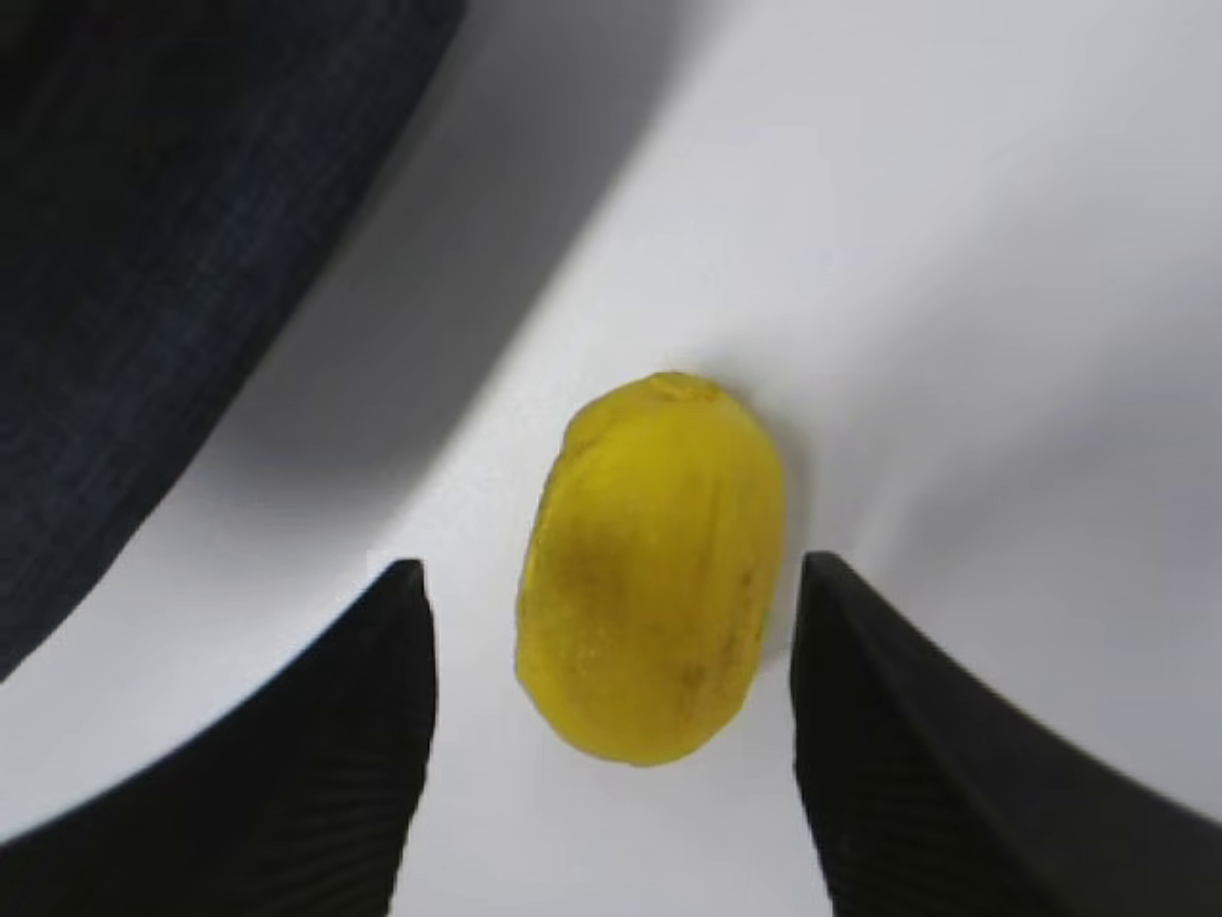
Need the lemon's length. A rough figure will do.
It's about 7 cm long.
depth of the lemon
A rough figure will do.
The camera is 15 cm from the lemon.
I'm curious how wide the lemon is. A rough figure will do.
It's about 4 cm across.
